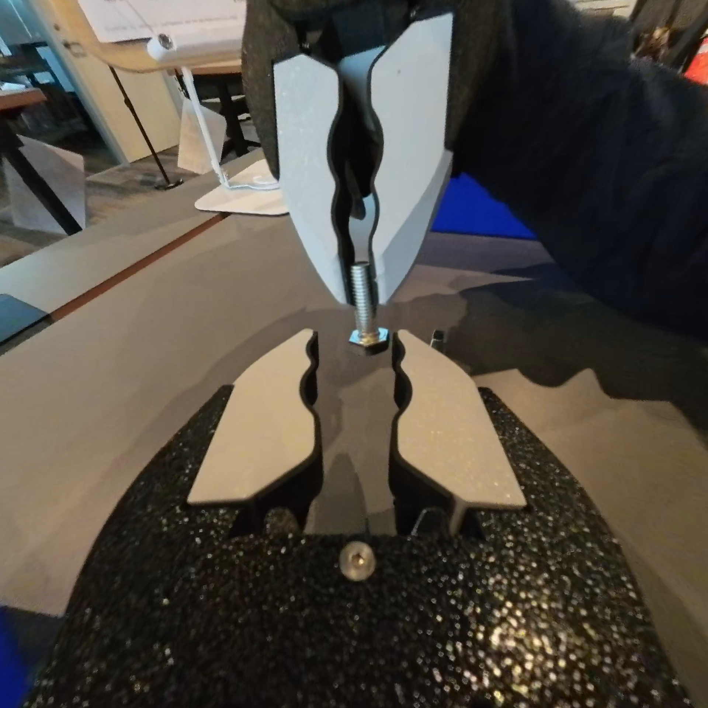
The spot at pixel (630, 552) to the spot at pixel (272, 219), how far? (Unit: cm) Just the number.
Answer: 44.2
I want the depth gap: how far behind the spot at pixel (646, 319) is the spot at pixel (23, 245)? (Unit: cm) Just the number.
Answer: 187.0
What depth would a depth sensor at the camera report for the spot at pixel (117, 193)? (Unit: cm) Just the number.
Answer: 268.8
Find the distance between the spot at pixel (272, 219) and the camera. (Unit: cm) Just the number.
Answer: 39.5
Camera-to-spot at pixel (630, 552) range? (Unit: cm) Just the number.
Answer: 13.4
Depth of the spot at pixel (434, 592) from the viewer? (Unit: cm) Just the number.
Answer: 4.6
